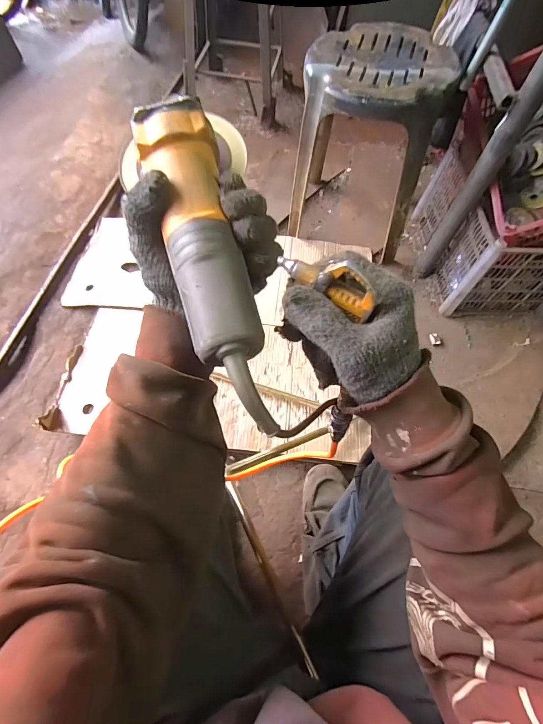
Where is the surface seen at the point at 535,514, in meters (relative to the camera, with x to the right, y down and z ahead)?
(0.545, 0.315, 0.721)

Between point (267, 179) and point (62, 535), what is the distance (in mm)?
1150

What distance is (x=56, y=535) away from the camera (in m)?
0.241

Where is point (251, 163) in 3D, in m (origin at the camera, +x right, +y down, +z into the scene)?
(-0.068, -0.680, 1.194)

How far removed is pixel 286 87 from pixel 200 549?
1.611m

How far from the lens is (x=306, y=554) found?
621 mm

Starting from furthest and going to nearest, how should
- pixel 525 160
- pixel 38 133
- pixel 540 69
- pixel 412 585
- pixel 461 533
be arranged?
pixel 38 133 → pixel 525 160 → pixel 540 69 → pixel 412 585 → pixel 461 533

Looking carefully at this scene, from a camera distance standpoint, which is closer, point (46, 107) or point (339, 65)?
point (339, 65)

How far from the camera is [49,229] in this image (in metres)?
1.048

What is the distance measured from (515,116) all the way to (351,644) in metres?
0.860

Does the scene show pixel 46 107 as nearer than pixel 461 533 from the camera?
No

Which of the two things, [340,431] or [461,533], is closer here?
[461,533]

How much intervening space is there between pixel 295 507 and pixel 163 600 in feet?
1.600

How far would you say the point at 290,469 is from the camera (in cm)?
75.2

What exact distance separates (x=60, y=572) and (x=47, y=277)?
3.070 ft

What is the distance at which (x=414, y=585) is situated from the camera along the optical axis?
12.10 inches

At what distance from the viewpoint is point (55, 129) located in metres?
1.295

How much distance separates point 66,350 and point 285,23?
4.349 feet

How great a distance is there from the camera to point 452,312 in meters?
0.919

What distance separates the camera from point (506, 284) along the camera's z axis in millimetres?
872

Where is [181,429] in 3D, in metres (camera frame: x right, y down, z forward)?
(-0.077, 0.058, 0.299)

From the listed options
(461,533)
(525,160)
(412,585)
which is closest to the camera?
(461,533)

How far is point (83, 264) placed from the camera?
3.079 feet
